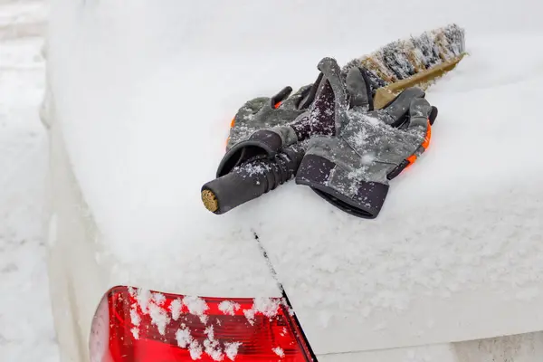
Depth to the winter glove near column 363, row 143, please. Use metres. Reply in plain English. -> Looks like 0.987 m.
Does a 0.06 m opening suffice to grasp the winter glove near column 363, row 143 across its width? (Y/N) -> N.
How long is the glove cuff near column 338, row 196 (metres)? Reply in plain English. -> It comes to about 0.103 m.
Which of the snow brush near column 384, row 89 or the glove cuff near column 338, row 196 is the shorter distance from the camera? Reply in plain English. -> The glove cuff, I think.
